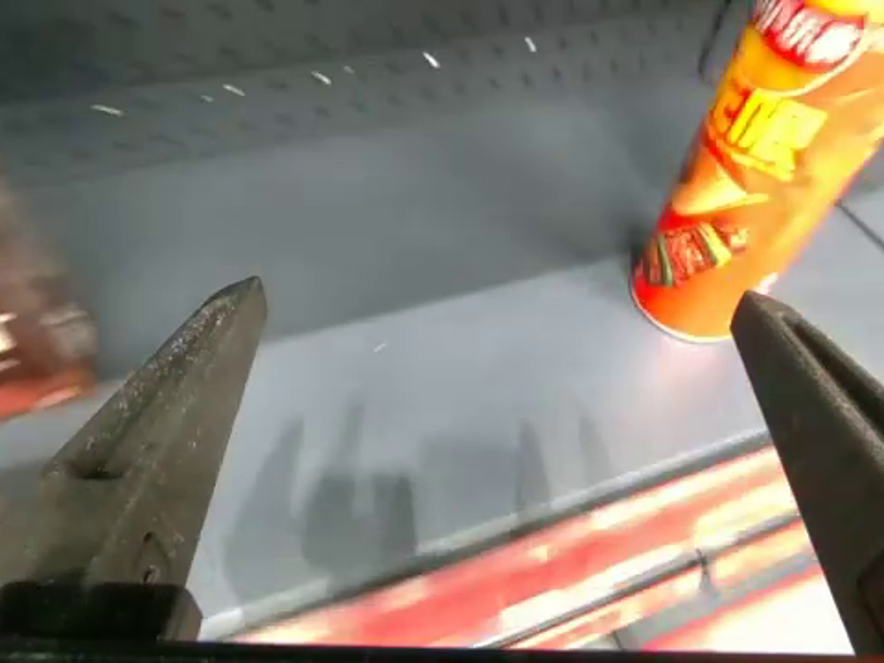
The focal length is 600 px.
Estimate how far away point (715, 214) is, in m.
0.27
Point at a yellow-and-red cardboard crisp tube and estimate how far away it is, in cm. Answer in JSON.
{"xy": [838, 58], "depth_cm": 20.0}
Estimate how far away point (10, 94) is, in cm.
33.9
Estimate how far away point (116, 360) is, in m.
0.29
